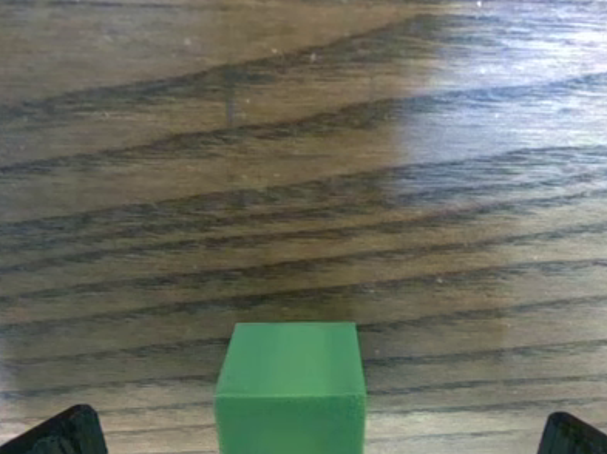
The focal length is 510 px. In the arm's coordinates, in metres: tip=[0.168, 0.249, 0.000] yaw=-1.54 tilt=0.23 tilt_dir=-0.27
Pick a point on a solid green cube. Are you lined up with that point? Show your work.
Solid green cube: at (292, 385)
Going straight down, the gripper lands at: (324, 431)
Error right in the picture ~ -0.005 m
Error up in the picture ~ 0.015 m
Picture right, in the arm's axes = (cos(yaw), sin(yaw)) = (cos(-1.54), sin(-1.54)) = (0.031, -1.000)
Picture up, in the arm's axes = (-sin(yaw), cos(yaw)) = (1.000, 0.031)
Move = error right * picture right + error up * picture up = -0.005 * (0.031, -1.000) + 0.015 * (1.000, 0.031) = (0.015, 0.005) m
New position = tip + move = (0.168, 0.249) + (0.015, 0.005) = (0.183, 0.254) m
Length of the move = sqrt(0.015**2 + 0.005**2) = 0.016 m
Lined up (within 0.02 m)? 0.016 < 0.02, so yes
